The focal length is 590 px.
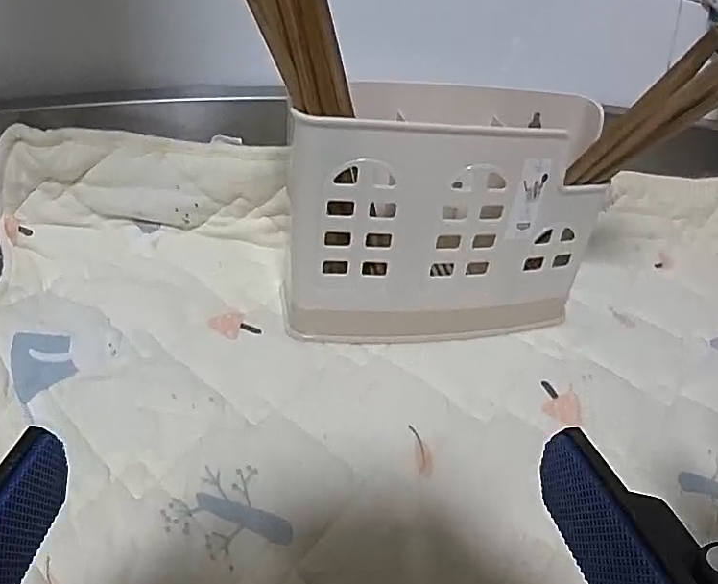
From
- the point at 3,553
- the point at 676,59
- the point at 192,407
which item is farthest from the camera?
the point at 676,59

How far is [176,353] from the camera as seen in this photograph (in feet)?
1.078

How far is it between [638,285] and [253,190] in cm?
30.7

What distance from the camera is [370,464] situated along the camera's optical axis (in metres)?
0.286

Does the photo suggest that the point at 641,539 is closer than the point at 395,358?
Yes

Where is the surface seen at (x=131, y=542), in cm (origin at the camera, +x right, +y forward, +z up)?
(-9.8, 23.1, -11.2)

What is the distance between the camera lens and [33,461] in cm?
8.9

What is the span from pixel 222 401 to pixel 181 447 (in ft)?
0.121

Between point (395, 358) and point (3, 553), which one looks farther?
point (395, 358)

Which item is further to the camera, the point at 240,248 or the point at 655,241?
the point at 655,241

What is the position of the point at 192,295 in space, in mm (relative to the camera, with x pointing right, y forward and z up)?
(-106, 368, -2)

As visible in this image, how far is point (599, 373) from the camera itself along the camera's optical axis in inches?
13.90

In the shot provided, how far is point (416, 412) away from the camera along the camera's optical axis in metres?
0.317

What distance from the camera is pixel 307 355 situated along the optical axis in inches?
13.52

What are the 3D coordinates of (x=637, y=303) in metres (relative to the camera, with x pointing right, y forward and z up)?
(0.216, 0.422, -0.010)

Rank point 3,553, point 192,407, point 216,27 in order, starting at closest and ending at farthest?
point 3,553, point 192,407, point 216,27

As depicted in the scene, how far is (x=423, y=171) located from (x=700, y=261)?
0.332 metres

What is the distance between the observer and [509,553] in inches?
9.76

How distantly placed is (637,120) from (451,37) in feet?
0.552

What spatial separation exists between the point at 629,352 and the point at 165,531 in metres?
0.308

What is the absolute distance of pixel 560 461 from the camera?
106 millimetres

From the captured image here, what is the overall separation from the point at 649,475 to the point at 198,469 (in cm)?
23.8

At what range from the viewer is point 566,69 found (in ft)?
1.415
